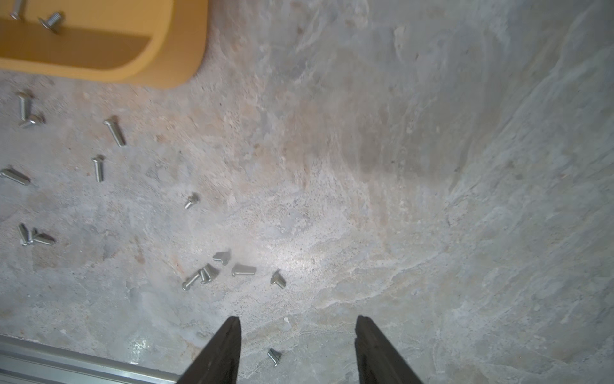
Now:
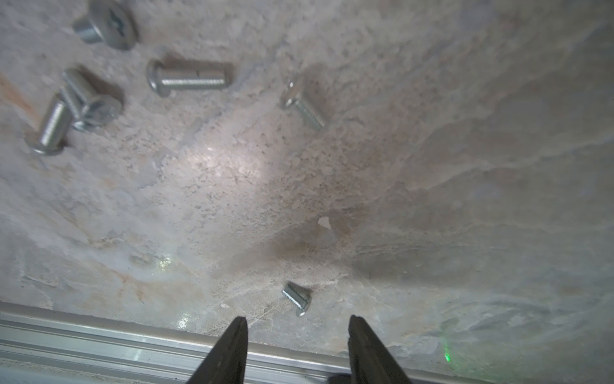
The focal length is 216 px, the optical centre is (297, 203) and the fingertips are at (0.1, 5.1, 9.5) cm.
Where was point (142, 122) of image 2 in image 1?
[222, 280]
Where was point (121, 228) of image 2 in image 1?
[198, 318]
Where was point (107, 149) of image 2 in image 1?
[206, 287]
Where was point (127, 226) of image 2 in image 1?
[201, 317]
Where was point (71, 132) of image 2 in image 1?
[195, 281]
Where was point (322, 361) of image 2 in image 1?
out of view
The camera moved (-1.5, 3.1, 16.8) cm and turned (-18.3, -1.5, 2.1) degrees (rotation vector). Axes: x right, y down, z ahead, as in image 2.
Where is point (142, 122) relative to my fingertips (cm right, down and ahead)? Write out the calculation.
Match in image 1: (222, 280)
Lens distortion: small
Corrected for the turn = (222, 280) rotated by (18.3, 1.5, -2.1) degrees = (234, 210)
Shift in x = 234 - 142 = 92 px
Pixels from centre = 234 - 297 = -63 px
Depth = (focal length * move right - pixels from centre * move ahead) / shift = (216 * (-1.5) - (-63) * 16.8) / 92 = (-324 - (-1058.4)) / 92 = 734.4 / 92 = 8.0 cm
Right of the camera ≈ -5.7 cm
Down from the camera ≈ -2.8 cm
From the fingertips = (right, down, depth) - fingertips = (-5.7, -2.8, 8.0) - (0.1, 5.1, 9.5) = (-5.8, -7.9, -1.5) cm
Between the fingers? no
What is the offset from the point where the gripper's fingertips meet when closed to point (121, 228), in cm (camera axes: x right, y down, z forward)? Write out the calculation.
Match in image 1: (198, 318)
Lens distortion: small
Corrected for the turn = (198, 318) rotated by (18.3, 1.5, -2.1) degrees = (217, 242)
Shift in x = 217 - 121 = 96 px
Pixels from centre = 217 - 297 = -80 px
Depth = (focal length * move right - pixels from centre * move ahead) / shift = (216 * (-1.5) - (-80) * 16.8) / 96 = (-324 - (-1344)) / 96 = 1020 / 96 = 10.6 cm
Right of the camera = (x - centre x) * depth / focal length = (121 - 297) * 10.6 / 216 = -8.6 cm
Down from the camera = (y - centre y) * depth / focal length = (228 - 203) * 10.6 / 216 = 1.2 cm
From the fingertips = (right, down, depth) - fingertips = (-8.6, 1.2, 10.6) - (0.1, 5.1, 9.5) = (-8.7, -3.9, 1.1) cm
Between the fingers? no
